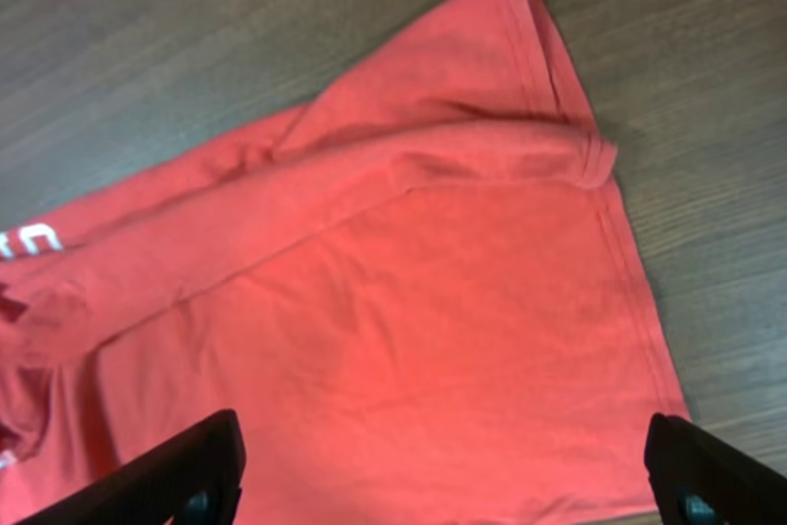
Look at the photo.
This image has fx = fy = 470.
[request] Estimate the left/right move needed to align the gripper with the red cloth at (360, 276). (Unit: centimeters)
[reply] Left 6.2 centimeters
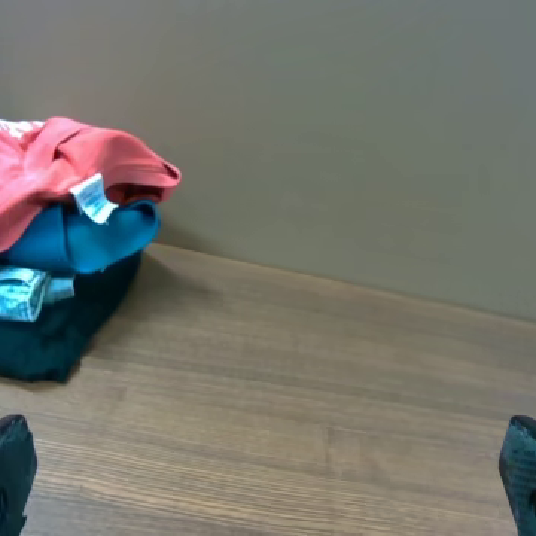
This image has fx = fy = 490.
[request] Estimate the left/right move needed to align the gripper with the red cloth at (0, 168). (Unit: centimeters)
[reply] Left 22.2 centimeters
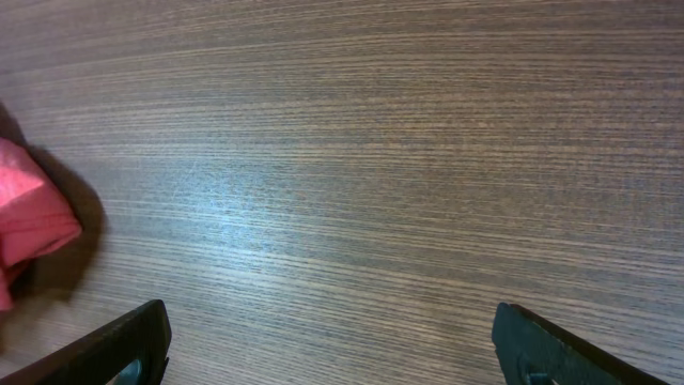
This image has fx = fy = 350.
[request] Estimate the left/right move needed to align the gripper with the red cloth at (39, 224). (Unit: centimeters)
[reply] Left 20.3 centimeters
